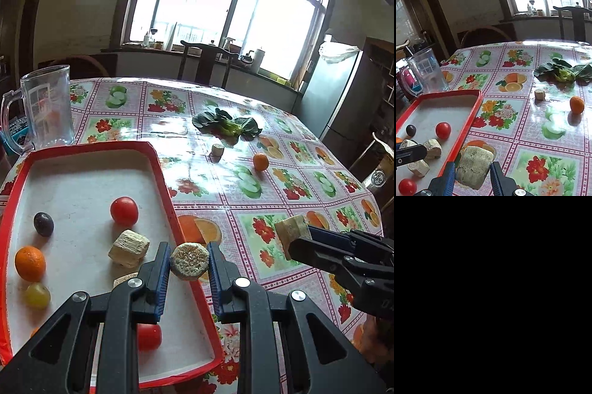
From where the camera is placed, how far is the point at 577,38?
1155 millimetres

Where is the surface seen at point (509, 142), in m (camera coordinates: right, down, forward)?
(0.026, 0.073, 0.235)

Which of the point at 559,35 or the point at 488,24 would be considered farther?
the point at 488,24

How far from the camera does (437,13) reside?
5.022 ft

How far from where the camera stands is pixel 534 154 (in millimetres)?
205

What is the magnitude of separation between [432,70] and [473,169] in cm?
33.9

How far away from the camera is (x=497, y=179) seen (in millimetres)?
88

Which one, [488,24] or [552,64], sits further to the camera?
[488,24]

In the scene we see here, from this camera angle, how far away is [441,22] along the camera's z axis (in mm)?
1607

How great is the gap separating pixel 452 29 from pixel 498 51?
62.17 inches

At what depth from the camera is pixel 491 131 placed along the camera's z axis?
10.38 inches

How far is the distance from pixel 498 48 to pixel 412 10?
1.52 metres

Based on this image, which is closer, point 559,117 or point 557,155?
point 557,155

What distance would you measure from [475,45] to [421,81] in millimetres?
1593

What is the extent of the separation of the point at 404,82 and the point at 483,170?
0.38m

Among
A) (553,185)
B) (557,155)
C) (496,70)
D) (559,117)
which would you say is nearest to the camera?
(553,185)

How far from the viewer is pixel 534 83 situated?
37.0cm

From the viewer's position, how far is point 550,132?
23.4cm

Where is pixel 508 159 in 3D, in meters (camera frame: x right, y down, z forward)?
(0.024, 0.092, 0.207)

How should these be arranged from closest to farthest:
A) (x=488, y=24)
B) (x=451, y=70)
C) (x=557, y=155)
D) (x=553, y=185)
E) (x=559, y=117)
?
(x=553, y=185) → (x=557, y=155) → (x=559, y=117) → (x=451, y=70) → (x=488, y=24)

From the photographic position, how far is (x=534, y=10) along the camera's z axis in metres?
1.38

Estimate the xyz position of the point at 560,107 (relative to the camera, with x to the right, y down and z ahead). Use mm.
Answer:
(139, 13, 282)

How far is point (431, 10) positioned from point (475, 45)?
77.0cm
